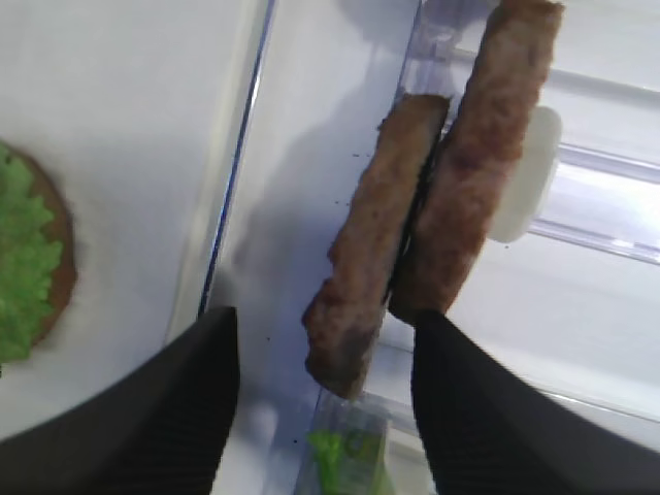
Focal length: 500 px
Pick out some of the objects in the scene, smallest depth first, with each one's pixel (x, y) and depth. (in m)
1. brown burger patty: [474, 162]; 0.102 m
2. brown burger patty: [342, 323]; 0.108 m
3. white oval object: [525, 194]; 0.134 m
4. clear plastic container: [604, 194]; 0.186 m
5. green lettuce: [28, 260]; 0.201 m
6. brown burger patty: [64, 279]; 0.210 m
7. white plastic tray: [135, 107]; 0.210 m

